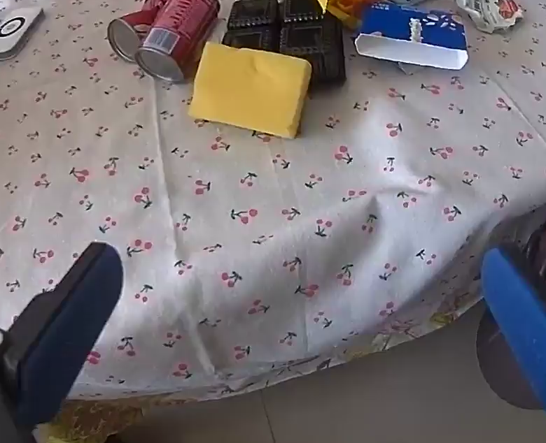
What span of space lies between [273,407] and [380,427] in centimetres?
13.6

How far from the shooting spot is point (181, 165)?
1.071 ft

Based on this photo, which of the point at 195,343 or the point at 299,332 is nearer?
the point at 195,343

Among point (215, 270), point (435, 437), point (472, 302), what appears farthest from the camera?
point (435, 437)

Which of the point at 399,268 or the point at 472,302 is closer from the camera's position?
the point at 399,268

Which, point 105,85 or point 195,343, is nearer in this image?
point 195,343

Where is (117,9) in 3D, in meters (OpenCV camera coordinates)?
(-0.194, -0.247, 0.451)

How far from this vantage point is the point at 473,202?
27.4 cm

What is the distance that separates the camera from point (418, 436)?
1.582 ft

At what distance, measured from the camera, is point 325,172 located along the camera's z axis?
31.7cm

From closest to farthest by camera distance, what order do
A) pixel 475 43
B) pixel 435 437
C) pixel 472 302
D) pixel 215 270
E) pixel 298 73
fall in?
1. pixel 215 270
2. pixel 298 73
3. pixel 475 43
4. pixel 472 302
5. pixel 435 437

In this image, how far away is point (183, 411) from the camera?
1.722 feet

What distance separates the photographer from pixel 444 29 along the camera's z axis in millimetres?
318

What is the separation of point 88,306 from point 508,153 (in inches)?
12.13

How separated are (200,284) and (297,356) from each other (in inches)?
3.97

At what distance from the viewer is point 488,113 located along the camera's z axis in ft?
1.046

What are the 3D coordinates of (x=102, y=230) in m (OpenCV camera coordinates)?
(-0.123, 0.011, 0.298)

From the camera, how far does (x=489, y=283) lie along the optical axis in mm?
102

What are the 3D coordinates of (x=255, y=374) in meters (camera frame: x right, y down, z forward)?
(-0.015, 0.123, 0.327)

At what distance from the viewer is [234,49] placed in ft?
1.021

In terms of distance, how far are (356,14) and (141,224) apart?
25.8 centimetres

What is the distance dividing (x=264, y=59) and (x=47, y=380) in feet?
0.921

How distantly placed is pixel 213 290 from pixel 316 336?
0.089 m
